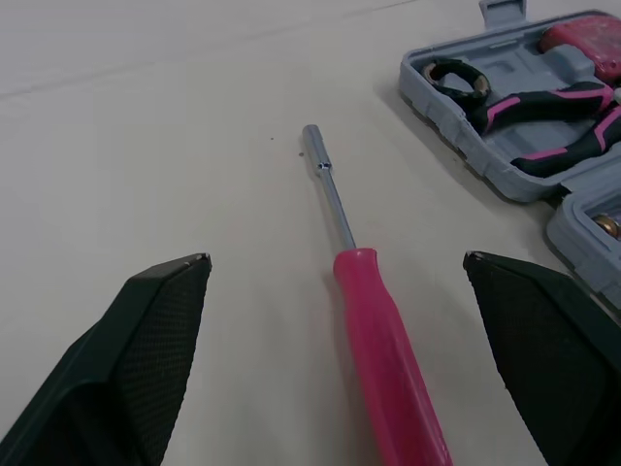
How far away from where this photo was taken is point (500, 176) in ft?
0.633

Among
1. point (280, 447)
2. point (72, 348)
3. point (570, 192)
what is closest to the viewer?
point (72, 348)

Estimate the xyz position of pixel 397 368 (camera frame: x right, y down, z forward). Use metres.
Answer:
(0.031, 0.047, 0.132)

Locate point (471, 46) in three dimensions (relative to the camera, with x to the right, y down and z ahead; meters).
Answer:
(0.108, -0.124, 0.251)

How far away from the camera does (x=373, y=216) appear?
0.195 m

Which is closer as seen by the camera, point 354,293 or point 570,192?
point 354,293

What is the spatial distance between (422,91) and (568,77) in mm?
116

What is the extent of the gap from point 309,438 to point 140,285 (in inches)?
3.72

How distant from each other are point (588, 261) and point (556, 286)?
12.2 centimetres

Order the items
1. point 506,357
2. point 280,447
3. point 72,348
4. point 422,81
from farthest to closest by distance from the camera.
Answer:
point 422,81, point 280,447, point 506,357, point 72,348

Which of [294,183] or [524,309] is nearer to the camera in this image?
[524,309]

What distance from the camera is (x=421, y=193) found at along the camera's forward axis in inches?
8.04

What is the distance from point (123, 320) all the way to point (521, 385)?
0.077m

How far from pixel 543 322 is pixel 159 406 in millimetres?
72

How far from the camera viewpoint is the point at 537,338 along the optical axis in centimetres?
7.1

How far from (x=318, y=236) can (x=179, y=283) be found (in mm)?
111

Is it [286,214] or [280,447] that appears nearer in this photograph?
[280,447]

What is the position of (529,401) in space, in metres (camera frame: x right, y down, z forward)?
(0.043, 0.033, 0.074)

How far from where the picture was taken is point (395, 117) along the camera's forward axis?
0.239 metres

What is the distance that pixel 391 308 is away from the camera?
0.477 feet

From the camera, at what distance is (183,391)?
3.21 inches

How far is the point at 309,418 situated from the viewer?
139 mm

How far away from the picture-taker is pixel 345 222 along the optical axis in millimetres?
186
